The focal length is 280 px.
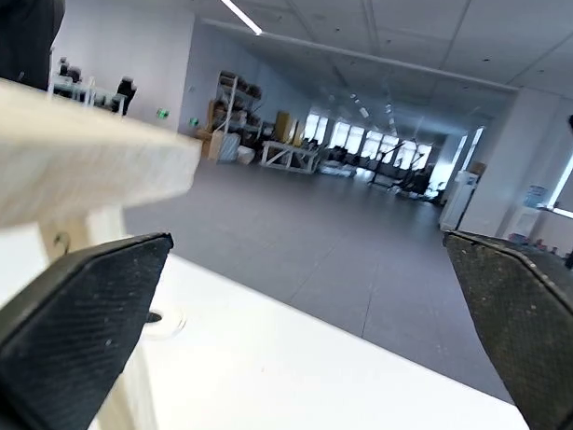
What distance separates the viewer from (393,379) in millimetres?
352

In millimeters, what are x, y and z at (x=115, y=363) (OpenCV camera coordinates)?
(-43, 37, 72)

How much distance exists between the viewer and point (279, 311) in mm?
429

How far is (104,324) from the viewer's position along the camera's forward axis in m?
0.07

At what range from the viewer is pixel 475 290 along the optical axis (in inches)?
3.10

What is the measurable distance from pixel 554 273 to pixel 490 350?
0.03 metres

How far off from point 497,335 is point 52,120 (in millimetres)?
144

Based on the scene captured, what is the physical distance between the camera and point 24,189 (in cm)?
7.6

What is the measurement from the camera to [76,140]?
8.5 centimetres

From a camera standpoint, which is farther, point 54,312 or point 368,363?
point 368,363

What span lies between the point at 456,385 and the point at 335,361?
16.9 cm

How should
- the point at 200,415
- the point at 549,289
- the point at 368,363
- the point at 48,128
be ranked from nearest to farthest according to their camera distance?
the point at 549,289 < the point at 48,128 < the point at 200,415 < the point at 368,363

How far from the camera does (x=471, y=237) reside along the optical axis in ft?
0.27

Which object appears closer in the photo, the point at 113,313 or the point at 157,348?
the point at 113,313

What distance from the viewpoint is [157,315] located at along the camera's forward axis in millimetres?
363

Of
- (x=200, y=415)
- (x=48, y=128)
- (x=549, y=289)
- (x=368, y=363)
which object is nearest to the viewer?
(x=549, y=289)

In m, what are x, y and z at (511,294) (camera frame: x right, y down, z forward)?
(0.054, 0.019, 0.064)

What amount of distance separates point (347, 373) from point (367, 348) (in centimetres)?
6.8

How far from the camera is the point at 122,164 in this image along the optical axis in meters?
0.10

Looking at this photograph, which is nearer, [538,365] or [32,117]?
[538,365]

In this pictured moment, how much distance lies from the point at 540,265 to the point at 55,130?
0.13 metres

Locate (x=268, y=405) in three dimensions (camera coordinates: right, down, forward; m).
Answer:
(-0.018, 0.190, 0.279)
